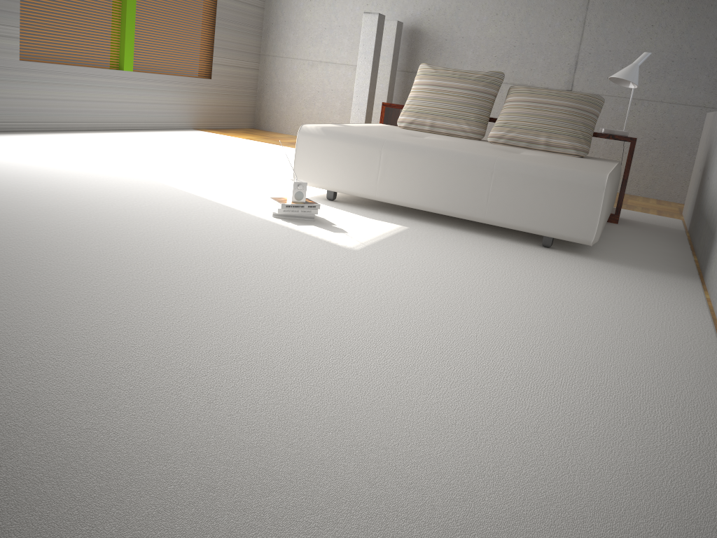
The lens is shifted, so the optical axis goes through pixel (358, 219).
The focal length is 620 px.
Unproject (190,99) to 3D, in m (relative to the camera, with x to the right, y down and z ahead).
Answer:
(-2.16, -1.55, 7.97)

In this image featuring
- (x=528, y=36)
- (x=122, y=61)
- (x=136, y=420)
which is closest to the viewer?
(x=136, y=420)

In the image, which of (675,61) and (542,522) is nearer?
(542,522)

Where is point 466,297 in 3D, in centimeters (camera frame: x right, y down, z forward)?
(48, 35, 274)

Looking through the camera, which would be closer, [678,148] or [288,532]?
[288,532]

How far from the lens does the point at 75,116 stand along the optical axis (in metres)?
6.43

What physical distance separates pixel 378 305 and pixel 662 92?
5865mm

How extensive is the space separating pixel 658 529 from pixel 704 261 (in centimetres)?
286

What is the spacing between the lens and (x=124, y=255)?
2.71 m

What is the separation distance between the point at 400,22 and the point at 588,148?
152 inches

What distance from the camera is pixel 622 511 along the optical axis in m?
1.39

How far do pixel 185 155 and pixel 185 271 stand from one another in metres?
3.44

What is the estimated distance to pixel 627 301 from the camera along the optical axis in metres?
3.00

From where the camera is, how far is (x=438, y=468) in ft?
4.79

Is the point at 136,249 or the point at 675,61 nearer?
the point at 136,249

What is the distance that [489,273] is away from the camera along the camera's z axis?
10.4ft

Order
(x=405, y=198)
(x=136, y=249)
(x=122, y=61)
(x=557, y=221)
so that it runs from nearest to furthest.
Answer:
(x=136, y=249), (x=557, y=221), (x=405, y=198), (x=122, y=61)

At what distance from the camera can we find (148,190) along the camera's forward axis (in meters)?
4.07

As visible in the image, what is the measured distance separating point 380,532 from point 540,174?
9.58 ft

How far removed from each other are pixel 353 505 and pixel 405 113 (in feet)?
14.7

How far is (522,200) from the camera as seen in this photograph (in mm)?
3853

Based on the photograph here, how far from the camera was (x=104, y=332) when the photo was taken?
194 cm

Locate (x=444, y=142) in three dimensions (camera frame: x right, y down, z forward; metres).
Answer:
(0.63, -0.56, 4.53)
